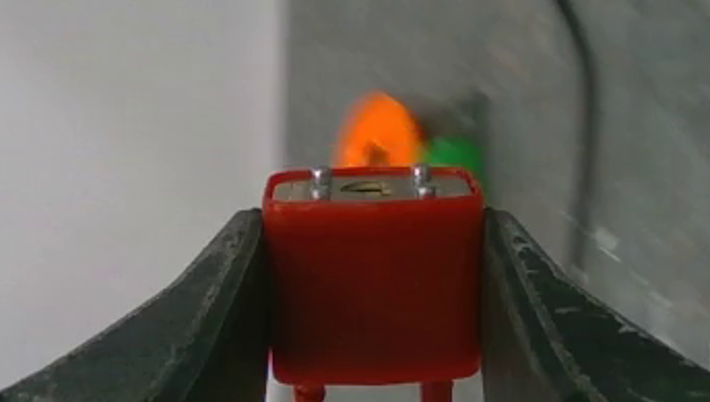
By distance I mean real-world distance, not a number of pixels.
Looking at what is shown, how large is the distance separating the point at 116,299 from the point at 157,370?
2.144 ft

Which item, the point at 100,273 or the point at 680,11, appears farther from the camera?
the point at 100,273

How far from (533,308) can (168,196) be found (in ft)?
2.174

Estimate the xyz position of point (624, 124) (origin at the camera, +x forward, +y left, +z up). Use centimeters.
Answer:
(42.4, -13.0, 3.7)

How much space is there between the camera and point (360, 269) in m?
0.133

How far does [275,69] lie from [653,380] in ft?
2.348

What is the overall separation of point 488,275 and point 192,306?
0.042 metres

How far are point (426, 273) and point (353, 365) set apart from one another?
1.9 cm

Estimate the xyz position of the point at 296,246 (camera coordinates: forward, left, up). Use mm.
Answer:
(132, 8, -6)

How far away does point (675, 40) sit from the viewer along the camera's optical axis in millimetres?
397

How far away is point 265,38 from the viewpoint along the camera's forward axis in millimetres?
793

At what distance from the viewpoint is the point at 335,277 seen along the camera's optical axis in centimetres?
13.4

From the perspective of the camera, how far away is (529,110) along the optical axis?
483 millimetres

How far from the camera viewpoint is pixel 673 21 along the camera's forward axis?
1.307 feet

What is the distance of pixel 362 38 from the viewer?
0.647m

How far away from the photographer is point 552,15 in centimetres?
47.0

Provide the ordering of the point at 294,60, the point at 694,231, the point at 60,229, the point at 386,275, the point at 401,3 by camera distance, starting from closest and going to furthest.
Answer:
1. the point at 386,275
2. the point at 694,231
3. the point at 401,3
4. the point at 60,229
5. the point at 294,60

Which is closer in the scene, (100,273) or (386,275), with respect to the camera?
(386,275)

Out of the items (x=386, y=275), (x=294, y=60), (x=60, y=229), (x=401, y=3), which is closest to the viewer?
(x=386, y=275)

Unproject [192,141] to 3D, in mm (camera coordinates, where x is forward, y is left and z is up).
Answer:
(754, 135, 51)

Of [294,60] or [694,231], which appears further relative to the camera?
[294,60]

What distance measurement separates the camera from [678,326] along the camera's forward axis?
393 mm

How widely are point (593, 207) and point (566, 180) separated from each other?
0.081 ft
